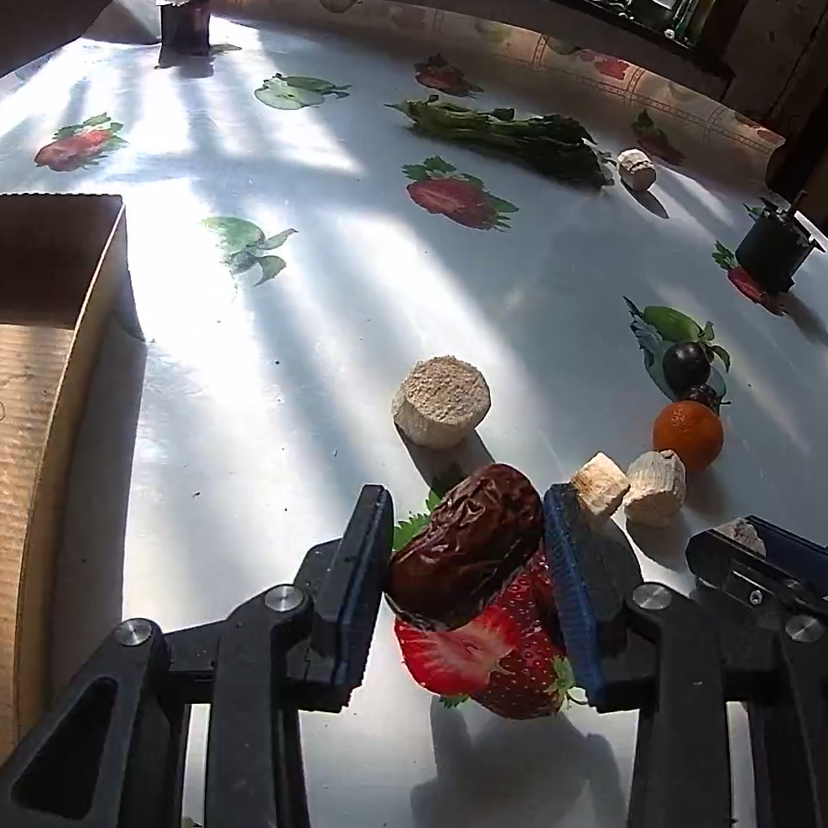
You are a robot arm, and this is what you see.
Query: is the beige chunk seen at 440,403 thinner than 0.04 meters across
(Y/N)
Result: Y.
